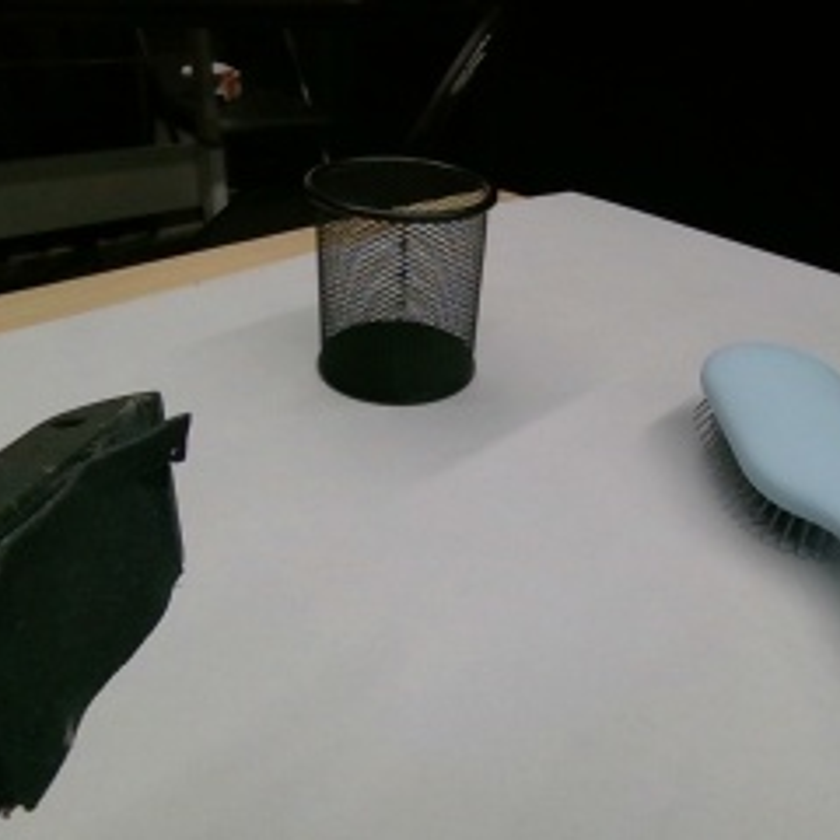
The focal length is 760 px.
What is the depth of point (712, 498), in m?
0.335
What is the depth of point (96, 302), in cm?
48.0
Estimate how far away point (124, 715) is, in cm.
21.9
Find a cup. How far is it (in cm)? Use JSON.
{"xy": [418, 320], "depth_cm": 35.3}
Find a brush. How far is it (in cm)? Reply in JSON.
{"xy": [792, 428], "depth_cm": 31.2}
